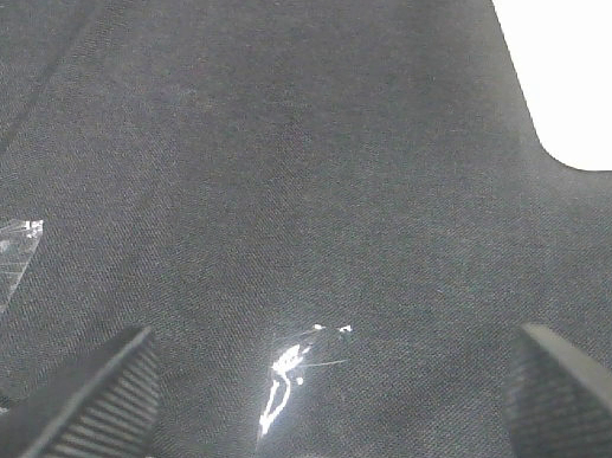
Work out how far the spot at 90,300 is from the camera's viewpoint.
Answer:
Approximately 14 inches.
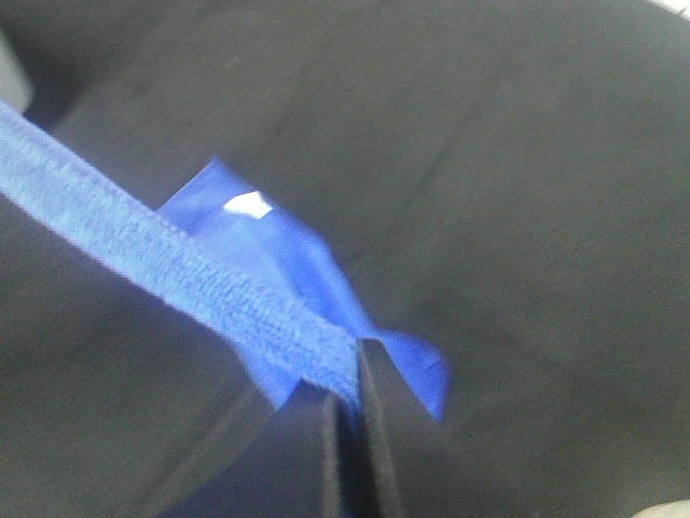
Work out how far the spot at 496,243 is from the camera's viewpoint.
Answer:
Approximately 15 inches.
